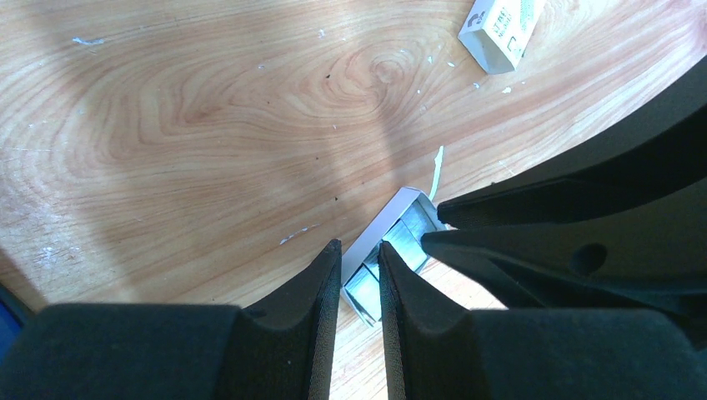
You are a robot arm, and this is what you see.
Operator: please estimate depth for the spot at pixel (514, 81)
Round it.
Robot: It's roughly 20 cm from the lens.
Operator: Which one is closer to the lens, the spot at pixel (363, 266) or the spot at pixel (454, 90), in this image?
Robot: The spot at pixel (363, 266) is closer.
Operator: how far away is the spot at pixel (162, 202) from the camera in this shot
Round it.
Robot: It's about 12 cm away.
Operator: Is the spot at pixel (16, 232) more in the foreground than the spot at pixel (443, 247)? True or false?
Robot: True.
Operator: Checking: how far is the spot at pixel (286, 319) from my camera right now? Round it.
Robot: It's roughly 7 cm from the lens.
